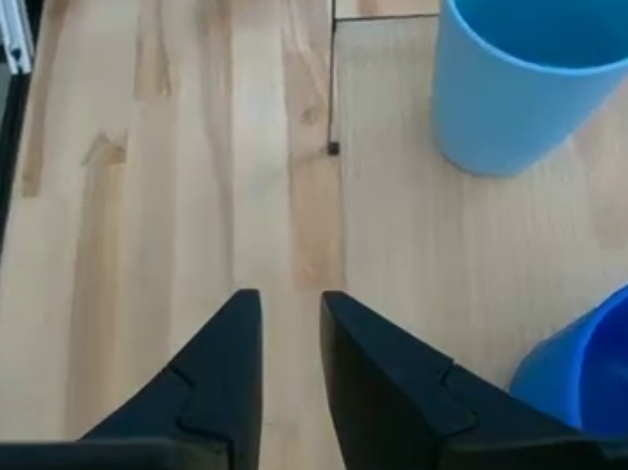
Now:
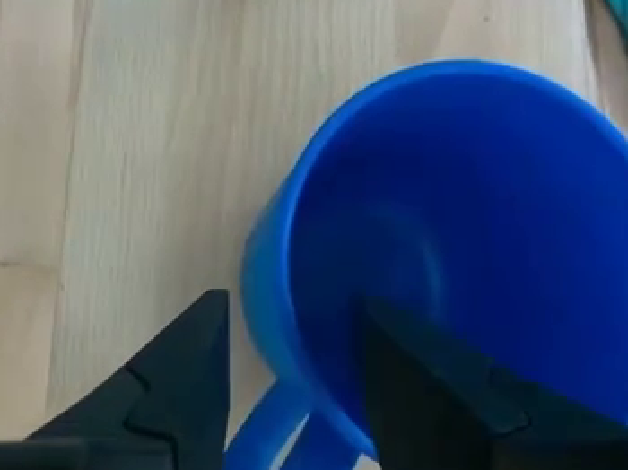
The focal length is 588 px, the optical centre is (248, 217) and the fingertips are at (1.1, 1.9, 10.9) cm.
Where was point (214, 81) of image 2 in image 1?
[449, 274]
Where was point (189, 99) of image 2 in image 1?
[431, 290]
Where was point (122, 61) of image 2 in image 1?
[376, 266]
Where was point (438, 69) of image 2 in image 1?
out of view
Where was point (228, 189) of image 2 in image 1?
[475, 357]
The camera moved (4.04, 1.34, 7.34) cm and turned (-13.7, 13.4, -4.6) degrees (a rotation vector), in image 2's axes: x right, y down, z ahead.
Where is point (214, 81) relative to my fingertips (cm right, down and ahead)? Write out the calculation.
Same point in image 1: (449, 274)
Lens distortion: small
With the camera's turn undone = (449, 274) rotated by (13.7, -13.4, 4.6) degrees = (305, 143)
Shift in x = 305 - 214 = 91 px
Pixels from centre = 305 - 248 = 57 px
Depth = (focal length * move right - pixels from centre * move ahead) / shift = (588 * 4.04 - 57 * 7.34) / 91 = (2375.52 - 418.38) / 91 = 1957.14 / 91 = 21.5 cm
Right of the camera = (x - centre x) * depth / focal length = (214 - 248) * 21.5 / 588 = -1.2 cm
Down from the camera = (y - centre y) * depth / focal length = (81 - 217) * 21.5 / 588 = -5.0 cm
Offset = (right, down, depth) - fingertips = (-1.2, -5.0, 21.5) - (1.1, 1.9, 10.9) = (-2.3, -6.9, 10.6) cm
Between the fingers? no
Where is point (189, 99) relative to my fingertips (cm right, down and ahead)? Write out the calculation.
Same point in image 1: (431, 290)
Lens distortion: small
With the camera's turn undone = (431, 290) rotated by (13.7, -13.4, 4.6) degrees = (287, 157)
Shift in x = 287 - 189 = 98 px
Pixels from centre = 287 - 248 = 39 px
Depth = (focal length * move right - pixels from centre * move ahead) / shift = (588 * 4.04 - 39 * 7.34) / 98 = (2375.52 - 286.26) / 98 = 2089.26 / 98 = 21.3 cm
Right of the camera = (x - centre x) * depth / focal length = (189 - 248) * 21.3 / 588 = -2.1 cm
Down from the camera = (y - centre y) * depth / focal length = (99 - 217) * 21.3 / 588 = -4.3 cm
Offset = (right, down, depth) - fingertips = (-2.1, -4.3, 21.3) - (1.1, 1.9, 10.9) = (-3.2, -6.2, 10.4) cm
Between the fingers? no
